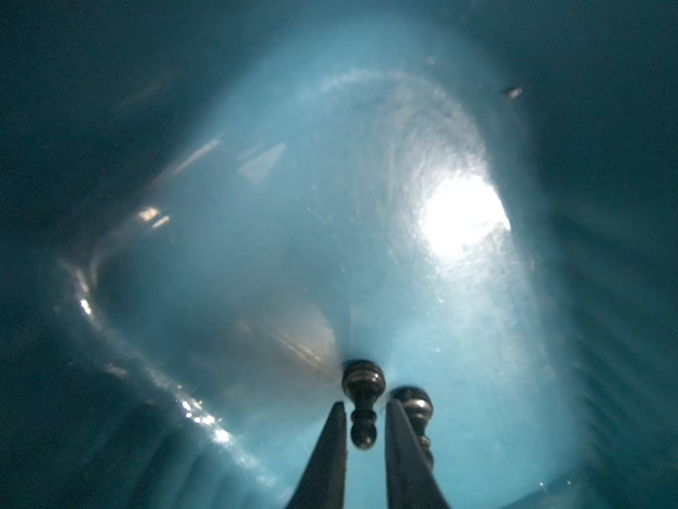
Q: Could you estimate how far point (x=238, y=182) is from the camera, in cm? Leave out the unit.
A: 7.7
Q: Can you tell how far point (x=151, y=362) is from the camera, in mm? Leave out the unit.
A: 105
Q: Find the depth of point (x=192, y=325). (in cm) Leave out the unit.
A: 9.9
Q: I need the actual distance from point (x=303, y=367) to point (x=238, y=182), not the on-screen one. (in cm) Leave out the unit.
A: 6.4
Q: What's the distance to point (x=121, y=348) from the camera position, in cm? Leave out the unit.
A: 10.2
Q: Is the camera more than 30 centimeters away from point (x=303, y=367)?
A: nope
